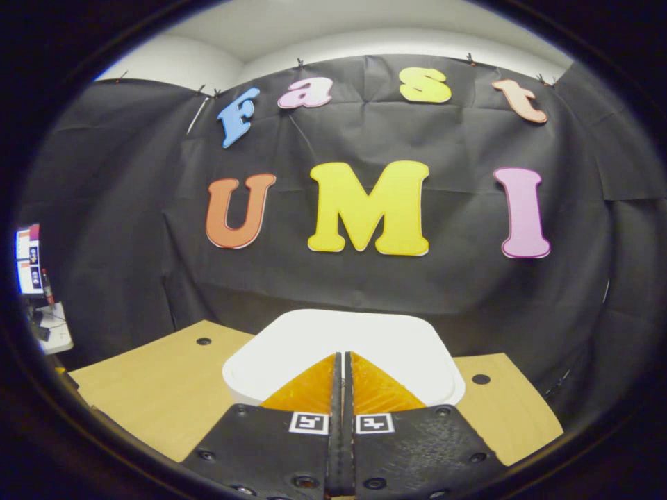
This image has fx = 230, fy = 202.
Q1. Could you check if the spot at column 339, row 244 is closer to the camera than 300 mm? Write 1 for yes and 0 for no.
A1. 0

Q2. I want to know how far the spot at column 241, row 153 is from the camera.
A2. The camera is 743 mm from the spot at column 241, row 153.

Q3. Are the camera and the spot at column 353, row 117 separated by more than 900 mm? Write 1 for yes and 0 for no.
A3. 0

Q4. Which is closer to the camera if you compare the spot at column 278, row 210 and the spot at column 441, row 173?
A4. The spot at column 441, row 173 is closest.

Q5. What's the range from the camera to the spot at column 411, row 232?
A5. Its depth is about 561 mm.

